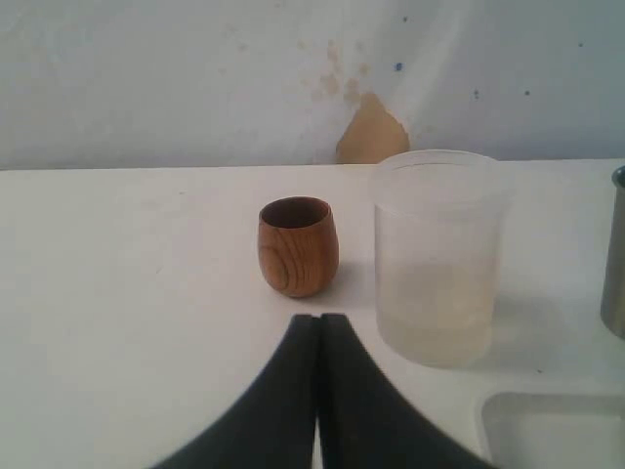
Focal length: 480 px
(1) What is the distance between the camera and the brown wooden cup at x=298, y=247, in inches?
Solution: 15.9 inches
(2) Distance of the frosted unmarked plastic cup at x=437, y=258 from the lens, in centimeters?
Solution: 31.9 centimeters
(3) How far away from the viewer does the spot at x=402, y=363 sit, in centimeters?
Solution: 37.1 centimeters
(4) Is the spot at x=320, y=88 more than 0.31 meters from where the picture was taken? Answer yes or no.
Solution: yes
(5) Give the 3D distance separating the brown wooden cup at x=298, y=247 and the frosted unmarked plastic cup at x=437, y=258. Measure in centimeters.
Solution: 12.6 centimeters
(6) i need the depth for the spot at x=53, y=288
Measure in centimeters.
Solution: 47.7 centimeters
